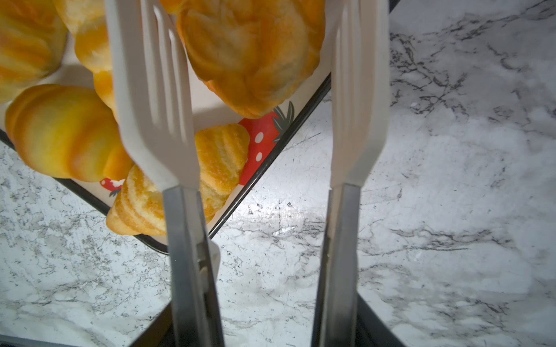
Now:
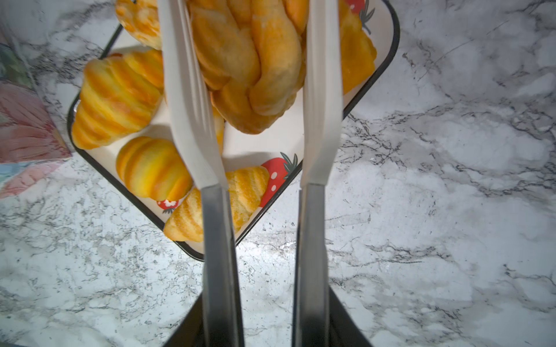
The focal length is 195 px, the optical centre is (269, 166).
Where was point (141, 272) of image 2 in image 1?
[104, 264]
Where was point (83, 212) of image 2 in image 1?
[14, 197]
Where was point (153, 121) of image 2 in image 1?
[65, 61]
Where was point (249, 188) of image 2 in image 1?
[217, 161]
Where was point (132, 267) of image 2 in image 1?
[92, 259]
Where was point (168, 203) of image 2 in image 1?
[115, 182]
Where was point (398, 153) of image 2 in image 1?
[458, 92]
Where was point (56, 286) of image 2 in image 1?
[13, 279]
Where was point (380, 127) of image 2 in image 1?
[435, 48]
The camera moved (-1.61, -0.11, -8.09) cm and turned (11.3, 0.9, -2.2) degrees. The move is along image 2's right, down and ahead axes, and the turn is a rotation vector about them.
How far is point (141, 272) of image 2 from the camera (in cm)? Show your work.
In image 1: (104, 264)
Lens distortion: small, but non-square pixels can throw off triangulation
Depth ≈ 27.8 cm
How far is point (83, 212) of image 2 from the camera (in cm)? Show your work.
In image 1: (14, 197)
Lens distortion: small
Without the rotation = (14, 197) rotated by (-11.3, -0.9, 2.2) degrees = (-9, 229)
Parallax in x = -9 - 83 = -92 px
Pixels from centre = -9 - 269 = -278 px
Depth = (focal length × move right - pixels from centre × move ahead) / parallax = (195 × (-1.61) - (-278) × (-8.09)) / (-92) = (-313.95 - 2249.02) / (-92) = -2562.97 / (-92) = 27.9 cm
